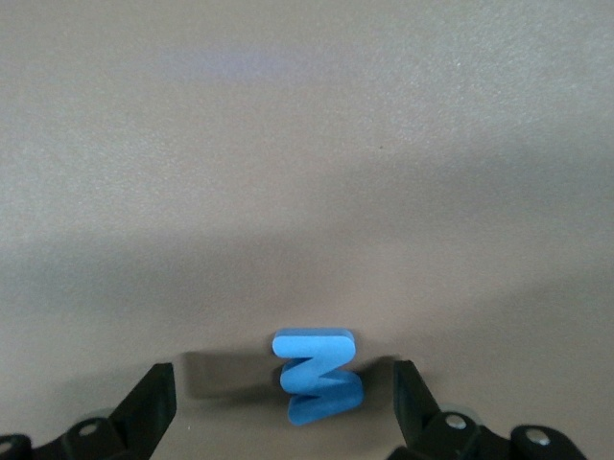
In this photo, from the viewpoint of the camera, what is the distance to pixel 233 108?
5.46 inches

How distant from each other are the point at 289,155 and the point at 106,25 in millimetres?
82

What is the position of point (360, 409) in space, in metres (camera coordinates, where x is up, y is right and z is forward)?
(-0.074, 0.021, 0.154)

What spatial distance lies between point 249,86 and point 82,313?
0.375 ft

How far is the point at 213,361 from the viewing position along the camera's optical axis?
0.502ft

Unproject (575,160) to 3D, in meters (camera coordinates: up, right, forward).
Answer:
(0.027, 0.100, 0.138)

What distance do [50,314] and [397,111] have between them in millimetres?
162

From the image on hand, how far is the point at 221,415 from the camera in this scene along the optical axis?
15.6 centimetres

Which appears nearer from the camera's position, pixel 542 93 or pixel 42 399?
pixel 542 93

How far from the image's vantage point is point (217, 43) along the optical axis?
13.6cm

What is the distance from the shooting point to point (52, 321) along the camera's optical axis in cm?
15.3

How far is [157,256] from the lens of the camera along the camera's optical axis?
148mm

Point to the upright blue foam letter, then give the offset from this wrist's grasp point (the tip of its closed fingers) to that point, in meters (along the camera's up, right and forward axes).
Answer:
(317, 377), offset (0.003, 0.014, -0.019)

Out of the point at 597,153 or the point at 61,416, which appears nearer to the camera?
the point at 597,153

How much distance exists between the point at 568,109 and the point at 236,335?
0.505ft

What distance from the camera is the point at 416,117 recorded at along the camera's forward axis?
0.451 feet

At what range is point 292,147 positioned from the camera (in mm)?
140
